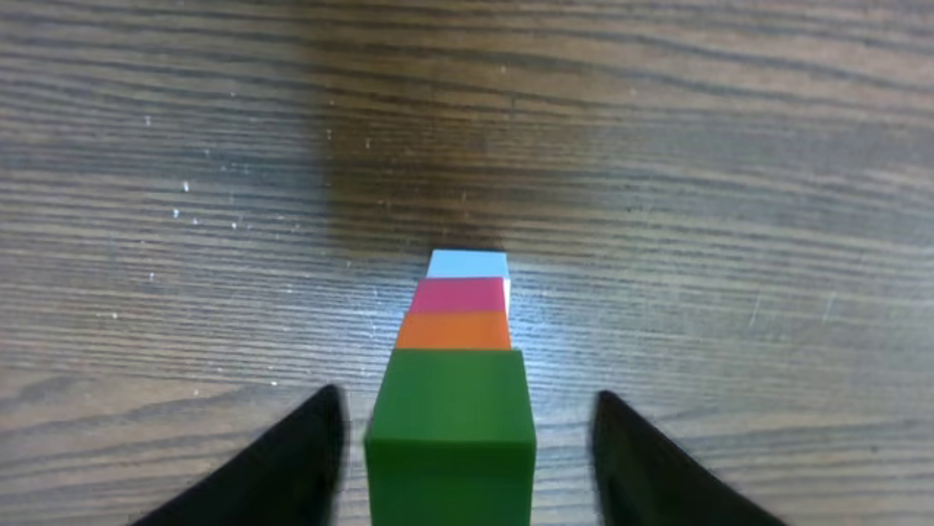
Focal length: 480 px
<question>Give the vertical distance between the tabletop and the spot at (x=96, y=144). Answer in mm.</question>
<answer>Its height is 0 millimeters.</answer>
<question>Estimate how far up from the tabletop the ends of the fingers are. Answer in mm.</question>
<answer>I'd estimate 78 millimeters.</answer>
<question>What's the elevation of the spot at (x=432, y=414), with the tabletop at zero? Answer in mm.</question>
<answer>Its height is 99 millimeters.</answer>
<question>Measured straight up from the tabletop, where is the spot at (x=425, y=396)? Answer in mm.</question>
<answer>It's 95 millimeters up.</answer>
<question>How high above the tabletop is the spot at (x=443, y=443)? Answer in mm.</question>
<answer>Its height is 105 millimeters.</answer>
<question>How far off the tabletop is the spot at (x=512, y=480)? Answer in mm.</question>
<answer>It's 105 millimeters up.</answer>
